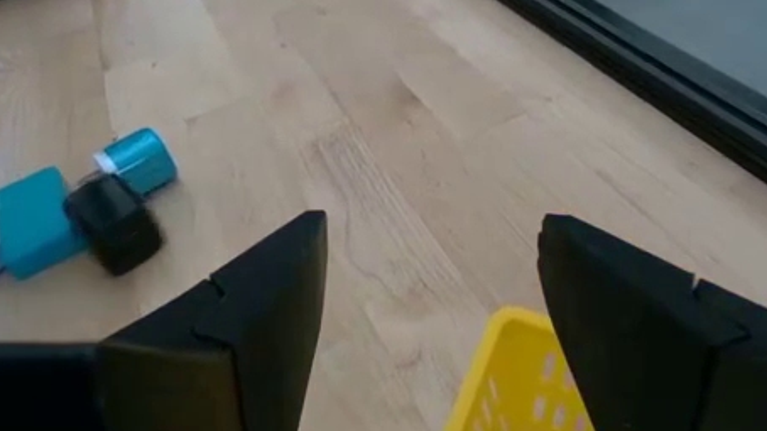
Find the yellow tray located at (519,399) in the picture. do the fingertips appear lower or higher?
higher

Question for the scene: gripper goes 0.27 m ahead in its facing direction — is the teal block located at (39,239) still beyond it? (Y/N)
N

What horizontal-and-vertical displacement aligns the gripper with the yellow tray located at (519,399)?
right: 0.037 m, down: 0.088 m

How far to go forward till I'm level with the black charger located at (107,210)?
approx. 0.140 m

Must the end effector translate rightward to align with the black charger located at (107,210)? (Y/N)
N

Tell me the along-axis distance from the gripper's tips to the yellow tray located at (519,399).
approx. 0.044 m

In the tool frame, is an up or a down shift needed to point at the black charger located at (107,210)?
down

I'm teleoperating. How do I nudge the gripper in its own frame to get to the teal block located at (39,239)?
left: 0.181 m, down: 0.087 m, forward: 0.143 m

